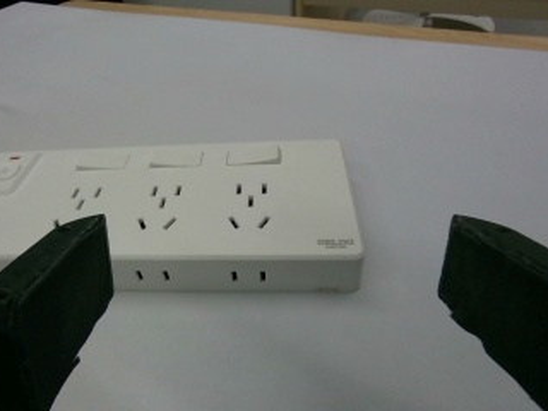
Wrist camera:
Q: How far is the strip at (153, 209) from where the picture was taken? [mm] A rough figure will do. Number only.
A: 178
Q: Please determine how far apart point (199, 297) and the strip at (153, 209) are. [mm] A rough figure will do. Number only.
A: 48
Q: Point (57, 146) — depth? [mm] A rough figure will do. Number only.
A: 266
Q: What's the camera's distance to point (319, 148)? [mm] A rough figure will do. Number only.
A: 210
Q: Tell me which of point (218, 48) and point (533, 375) is more distant from the lens.
A: point (218, 48)
Q: How far away does point (199, 297) sit from the point where this was shot? [mm] A rough figure will do. Number only.
A: 169
Q: What's the camera's distance to point (314, 363)? [mm] A rough figure will do. Number only.
A: 146
